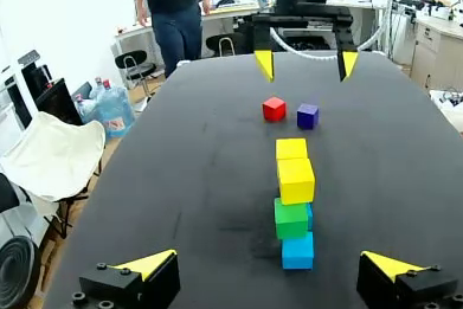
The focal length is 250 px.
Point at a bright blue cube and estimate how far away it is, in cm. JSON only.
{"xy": [296, 250], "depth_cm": 23.0}
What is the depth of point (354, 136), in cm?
40.4
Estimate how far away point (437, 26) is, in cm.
143.5
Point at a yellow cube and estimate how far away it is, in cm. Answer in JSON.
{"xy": [294, 171], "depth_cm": 22.8}
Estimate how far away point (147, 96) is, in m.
2.256
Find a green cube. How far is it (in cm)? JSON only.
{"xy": [291, 218], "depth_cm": 22.4}
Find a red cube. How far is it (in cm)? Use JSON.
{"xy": [275, 108], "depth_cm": 43.1}
